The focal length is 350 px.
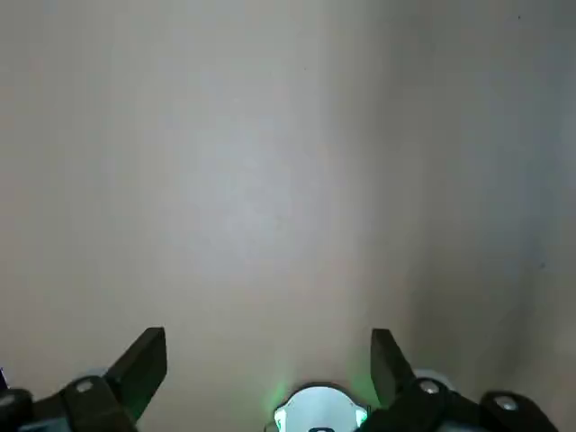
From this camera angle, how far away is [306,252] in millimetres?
602

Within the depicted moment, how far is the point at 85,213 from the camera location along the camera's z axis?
59.7cm

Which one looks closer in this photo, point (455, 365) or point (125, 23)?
point (125, 23)

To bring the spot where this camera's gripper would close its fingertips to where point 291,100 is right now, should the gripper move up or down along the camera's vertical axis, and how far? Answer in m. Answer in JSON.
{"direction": "up", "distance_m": 0.231}

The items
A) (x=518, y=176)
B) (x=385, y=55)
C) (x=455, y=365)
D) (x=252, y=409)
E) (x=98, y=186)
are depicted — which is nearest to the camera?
(x=385, y=55)

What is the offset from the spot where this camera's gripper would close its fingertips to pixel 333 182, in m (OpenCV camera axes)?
(0.078, -0.113, 0.404)

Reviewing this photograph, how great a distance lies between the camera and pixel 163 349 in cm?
14.4

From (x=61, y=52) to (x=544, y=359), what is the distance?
97.5cm

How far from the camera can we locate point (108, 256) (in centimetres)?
62.2

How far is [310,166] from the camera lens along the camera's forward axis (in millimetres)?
554

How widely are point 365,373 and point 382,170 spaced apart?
1.309 feet

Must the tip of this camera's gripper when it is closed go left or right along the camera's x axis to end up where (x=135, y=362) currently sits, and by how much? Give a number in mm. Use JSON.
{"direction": "left", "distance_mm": 42}

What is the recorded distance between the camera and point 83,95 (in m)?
0.533

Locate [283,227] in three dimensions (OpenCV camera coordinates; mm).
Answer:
(-9, 10, 588)

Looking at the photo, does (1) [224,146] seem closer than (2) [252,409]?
Yes

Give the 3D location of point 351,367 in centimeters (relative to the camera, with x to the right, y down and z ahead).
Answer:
(12.1, 28.6, 67.8)

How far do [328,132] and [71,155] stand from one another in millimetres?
416

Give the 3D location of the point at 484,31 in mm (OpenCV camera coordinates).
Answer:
(271, -264, 481)

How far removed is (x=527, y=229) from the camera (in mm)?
571

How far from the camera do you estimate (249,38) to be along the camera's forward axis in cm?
49.8

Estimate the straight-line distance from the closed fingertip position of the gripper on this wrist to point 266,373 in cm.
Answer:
59.4

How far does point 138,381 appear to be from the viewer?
11.6 cm

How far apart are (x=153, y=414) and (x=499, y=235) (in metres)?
0.768

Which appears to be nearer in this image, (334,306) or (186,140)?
(186,140)

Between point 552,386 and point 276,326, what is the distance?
0.546 meters

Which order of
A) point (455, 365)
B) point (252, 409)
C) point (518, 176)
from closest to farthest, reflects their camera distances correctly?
1. point (518, 176)
2. point (455, 365)
3. point (252, 409)

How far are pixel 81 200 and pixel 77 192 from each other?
0.015 m
